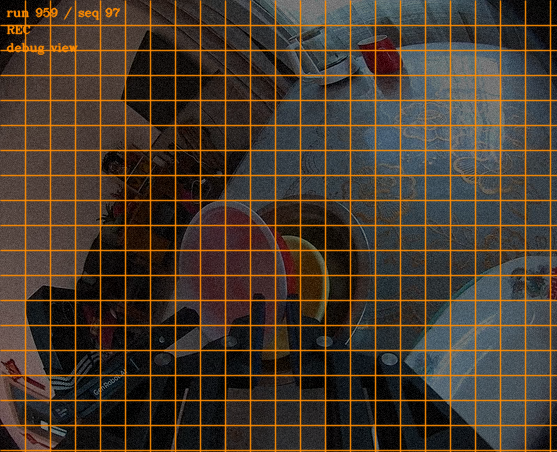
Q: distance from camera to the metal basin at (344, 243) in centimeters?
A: 17.2cm
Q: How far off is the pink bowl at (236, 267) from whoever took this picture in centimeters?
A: 19.9cm
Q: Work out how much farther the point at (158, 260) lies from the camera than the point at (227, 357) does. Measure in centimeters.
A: 238.9cm
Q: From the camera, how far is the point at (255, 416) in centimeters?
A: 17.1cm
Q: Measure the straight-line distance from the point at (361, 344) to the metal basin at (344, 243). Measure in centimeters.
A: 8.8cm
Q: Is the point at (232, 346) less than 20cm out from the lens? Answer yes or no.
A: yes
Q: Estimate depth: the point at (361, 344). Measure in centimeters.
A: 15.5cm
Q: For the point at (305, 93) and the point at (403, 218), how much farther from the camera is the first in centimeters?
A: 32.6cm
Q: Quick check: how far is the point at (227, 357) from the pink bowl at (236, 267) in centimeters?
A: 12.9cm
